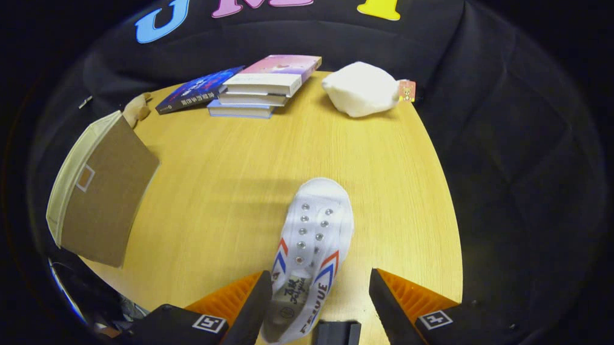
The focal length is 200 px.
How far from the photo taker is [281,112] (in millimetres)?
448

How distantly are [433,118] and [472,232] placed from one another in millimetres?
604

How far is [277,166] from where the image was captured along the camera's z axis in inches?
13.29

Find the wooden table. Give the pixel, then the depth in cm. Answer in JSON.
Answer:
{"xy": [220, 201], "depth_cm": 29.4}

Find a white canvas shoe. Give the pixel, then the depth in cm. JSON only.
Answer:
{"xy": [310, 256], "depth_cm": 19.5}

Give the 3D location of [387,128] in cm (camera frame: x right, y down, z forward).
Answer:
(17.5, -11.6, 40.5)

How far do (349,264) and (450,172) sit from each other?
755 millimetres

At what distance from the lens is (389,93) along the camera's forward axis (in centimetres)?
36.2

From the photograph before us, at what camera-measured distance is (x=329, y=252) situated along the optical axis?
195 mm

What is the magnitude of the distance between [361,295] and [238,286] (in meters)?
0.16

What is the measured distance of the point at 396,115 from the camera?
44.5 centimetres

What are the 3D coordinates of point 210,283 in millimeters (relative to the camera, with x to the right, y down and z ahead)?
(-136, 164, 205)

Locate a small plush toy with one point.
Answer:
(138, 109)

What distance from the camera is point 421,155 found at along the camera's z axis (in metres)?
0.35

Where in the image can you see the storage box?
(99, 189)

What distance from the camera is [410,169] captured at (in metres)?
0.32

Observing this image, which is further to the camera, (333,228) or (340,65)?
(340,65)

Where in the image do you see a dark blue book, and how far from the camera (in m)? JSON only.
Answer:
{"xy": [195, 90], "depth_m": 0.437}

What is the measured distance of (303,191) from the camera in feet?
0.84

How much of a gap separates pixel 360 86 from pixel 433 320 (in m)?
0.41

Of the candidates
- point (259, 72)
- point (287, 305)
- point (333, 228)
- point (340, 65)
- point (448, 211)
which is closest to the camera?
point (287, 305)
